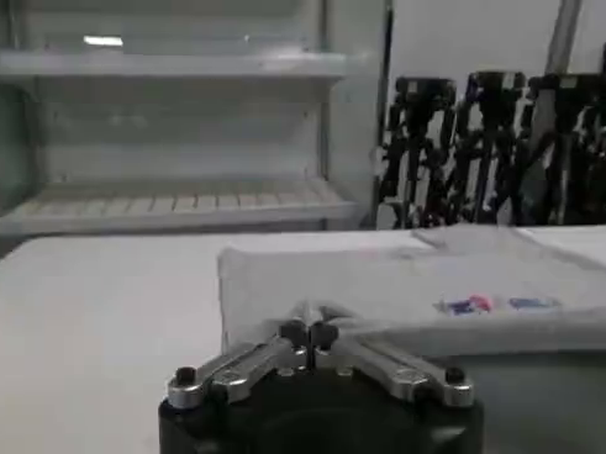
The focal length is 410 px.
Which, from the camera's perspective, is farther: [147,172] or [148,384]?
[147,172]

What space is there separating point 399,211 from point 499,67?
908 mm

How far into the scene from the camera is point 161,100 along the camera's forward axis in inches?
50.34

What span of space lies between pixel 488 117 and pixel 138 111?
1114mm

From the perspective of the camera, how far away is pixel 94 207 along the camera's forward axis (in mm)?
1047

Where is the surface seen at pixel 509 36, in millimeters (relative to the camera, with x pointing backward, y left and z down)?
(-1717, -844, -783)

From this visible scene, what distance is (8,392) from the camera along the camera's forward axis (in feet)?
1.115

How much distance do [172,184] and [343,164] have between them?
537 millimetres

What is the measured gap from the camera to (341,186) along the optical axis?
1.222 metres

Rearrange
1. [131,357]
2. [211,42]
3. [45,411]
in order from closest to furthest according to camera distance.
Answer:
[45,411], [131,357], [211,42]

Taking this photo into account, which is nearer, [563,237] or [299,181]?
[563,237]

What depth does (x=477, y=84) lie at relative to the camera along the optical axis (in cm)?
121.8

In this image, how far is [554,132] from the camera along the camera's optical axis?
1400 mm

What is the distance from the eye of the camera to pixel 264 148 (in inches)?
55.03

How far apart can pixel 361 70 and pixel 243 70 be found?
0.958 ft

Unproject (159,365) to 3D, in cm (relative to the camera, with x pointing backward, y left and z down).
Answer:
(-38.2, 13.8, 13.4)

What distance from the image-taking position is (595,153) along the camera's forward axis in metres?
1.436

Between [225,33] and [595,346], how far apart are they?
1.273 metres

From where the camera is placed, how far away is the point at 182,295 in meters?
0.511

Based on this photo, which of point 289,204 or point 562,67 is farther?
point 562,67

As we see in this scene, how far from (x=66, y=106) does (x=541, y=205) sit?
1.641m

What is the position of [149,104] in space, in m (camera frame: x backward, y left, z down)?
(-1.275, 0.488, -0.391)

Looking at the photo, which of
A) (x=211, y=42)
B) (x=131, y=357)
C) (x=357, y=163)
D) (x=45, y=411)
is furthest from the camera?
(x=211, y=42)
